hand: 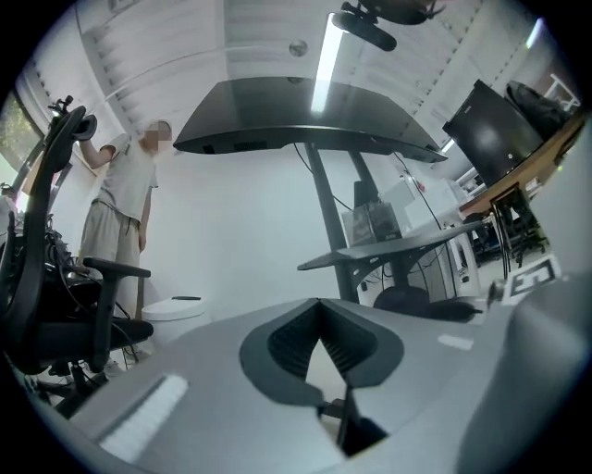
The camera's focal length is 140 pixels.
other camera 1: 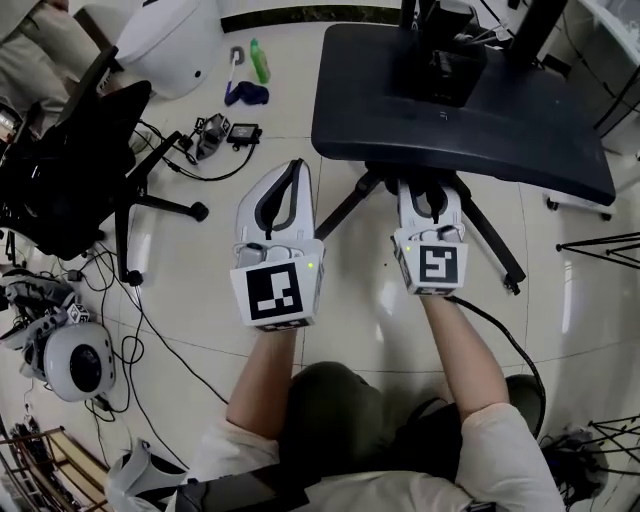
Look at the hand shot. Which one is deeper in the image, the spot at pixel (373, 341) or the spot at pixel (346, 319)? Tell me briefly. The spot at pixel (346, 319) is deeper.
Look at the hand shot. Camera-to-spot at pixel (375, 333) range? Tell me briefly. I'd estimate 5.6 cm.
